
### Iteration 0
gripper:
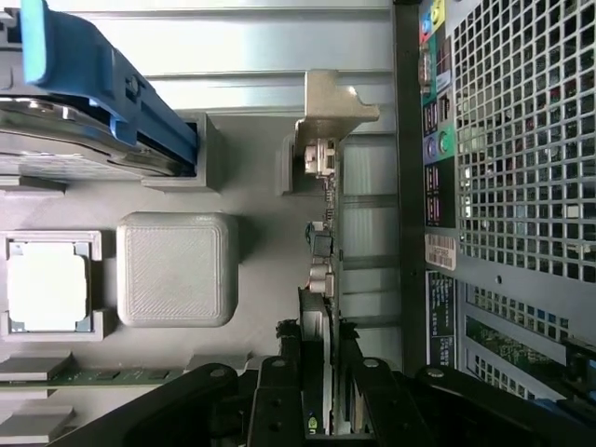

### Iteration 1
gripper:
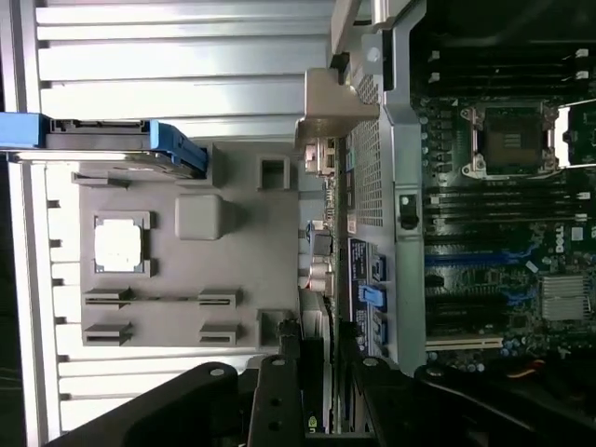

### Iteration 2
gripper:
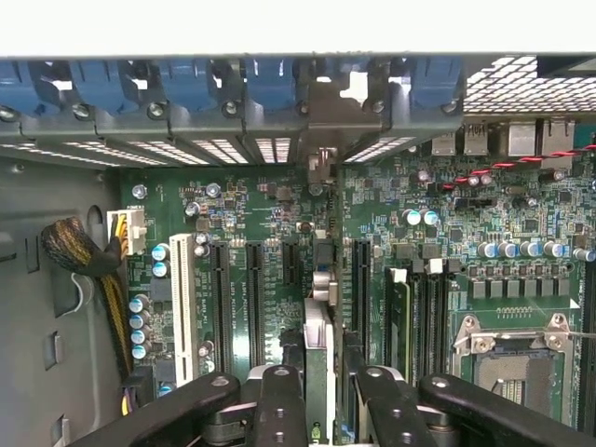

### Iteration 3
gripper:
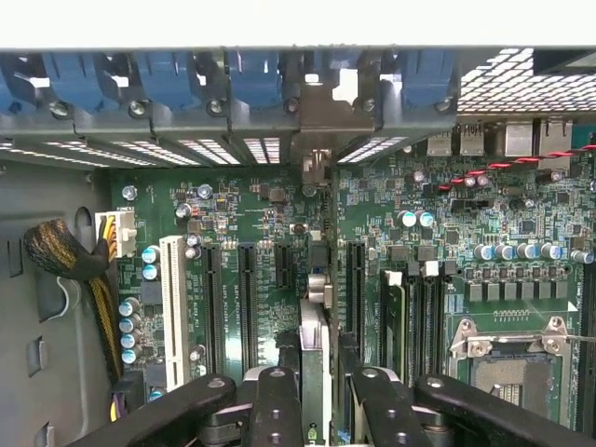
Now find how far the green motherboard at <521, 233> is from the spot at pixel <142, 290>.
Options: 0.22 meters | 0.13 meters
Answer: 0.22 meters
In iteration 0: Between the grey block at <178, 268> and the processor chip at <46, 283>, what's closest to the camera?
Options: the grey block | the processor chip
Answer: the grey block
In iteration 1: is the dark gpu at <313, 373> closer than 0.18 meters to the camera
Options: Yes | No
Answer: Yes
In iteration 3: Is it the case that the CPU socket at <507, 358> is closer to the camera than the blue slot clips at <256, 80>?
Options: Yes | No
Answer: No
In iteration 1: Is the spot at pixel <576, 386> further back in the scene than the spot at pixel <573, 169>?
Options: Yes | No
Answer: No
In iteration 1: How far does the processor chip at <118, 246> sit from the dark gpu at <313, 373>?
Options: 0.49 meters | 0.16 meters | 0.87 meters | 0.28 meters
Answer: 0.28 meters
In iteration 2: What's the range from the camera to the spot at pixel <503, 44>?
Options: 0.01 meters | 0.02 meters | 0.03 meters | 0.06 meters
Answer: 0.06 meters
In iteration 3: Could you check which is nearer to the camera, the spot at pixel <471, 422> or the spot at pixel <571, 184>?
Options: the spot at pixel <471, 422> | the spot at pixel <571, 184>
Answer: the spot at pixel <471, 422>
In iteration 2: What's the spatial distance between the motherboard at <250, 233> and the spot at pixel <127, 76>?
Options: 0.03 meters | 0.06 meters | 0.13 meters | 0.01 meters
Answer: 0.13 meters
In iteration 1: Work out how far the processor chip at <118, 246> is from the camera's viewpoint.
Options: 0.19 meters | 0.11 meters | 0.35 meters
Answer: 0.35 meters
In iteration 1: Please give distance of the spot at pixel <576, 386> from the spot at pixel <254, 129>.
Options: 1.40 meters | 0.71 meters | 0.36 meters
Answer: 0.36 meters
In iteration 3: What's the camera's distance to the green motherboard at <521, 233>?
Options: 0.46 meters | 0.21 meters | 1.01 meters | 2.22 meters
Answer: 0.21 meters
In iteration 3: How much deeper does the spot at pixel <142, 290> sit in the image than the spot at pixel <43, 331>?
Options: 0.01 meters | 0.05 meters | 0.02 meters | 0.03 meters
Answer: 0.05 meters
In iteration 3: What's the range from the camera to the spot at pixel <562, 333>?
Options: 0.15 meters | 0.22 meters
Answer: 0.22 meters
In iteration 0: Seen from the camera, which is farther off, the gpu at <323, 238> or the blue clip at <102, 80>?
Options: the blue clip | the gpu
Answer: the gpu
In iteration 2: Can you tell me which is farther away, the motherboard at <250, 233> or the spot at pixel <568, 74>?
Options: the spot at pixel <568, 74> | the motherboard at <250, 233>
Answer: the motherboard at <250, 233>
